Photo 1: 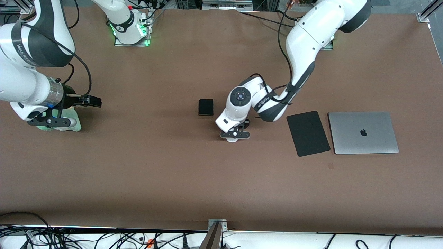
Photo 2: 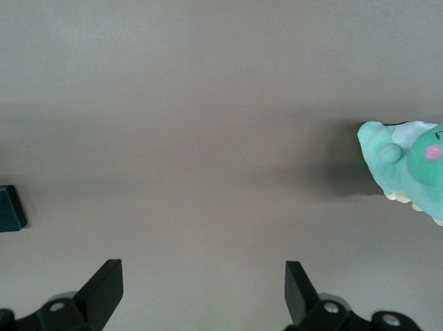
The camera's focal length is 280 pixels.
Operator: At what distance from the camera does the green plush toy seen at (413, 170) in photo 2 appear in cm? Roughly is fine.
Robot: 32 cm.
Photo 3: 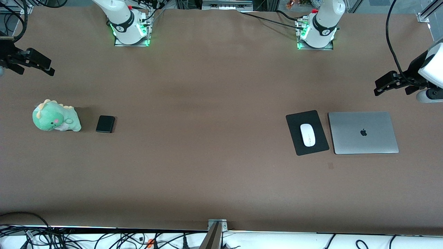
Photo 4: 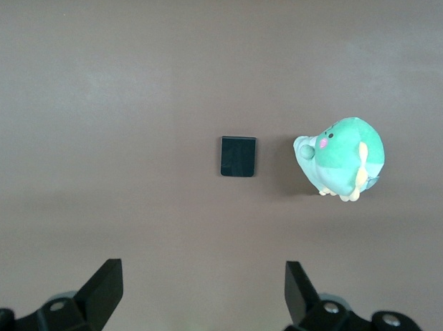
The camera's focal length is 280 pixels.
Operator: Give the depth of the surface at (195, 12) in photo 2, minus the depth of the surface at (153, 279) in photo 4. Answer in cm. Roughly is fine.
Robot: -27 cm.
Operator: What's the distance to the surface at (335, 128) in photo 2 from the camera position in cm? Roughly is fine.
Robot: 43 cm.
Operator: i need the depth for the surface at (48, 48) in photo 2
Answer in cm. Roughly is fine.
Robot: 40 cm.
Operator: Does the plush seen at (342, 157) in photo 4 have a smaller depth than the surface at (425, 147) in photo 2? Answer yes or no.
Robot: No.
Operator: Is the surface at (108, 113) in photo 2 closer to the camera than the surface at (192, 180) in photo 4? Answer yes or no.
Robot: Yes.
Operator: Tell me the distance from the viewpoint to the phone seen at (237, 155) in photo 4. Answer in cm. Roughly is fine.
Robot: 59 cm.
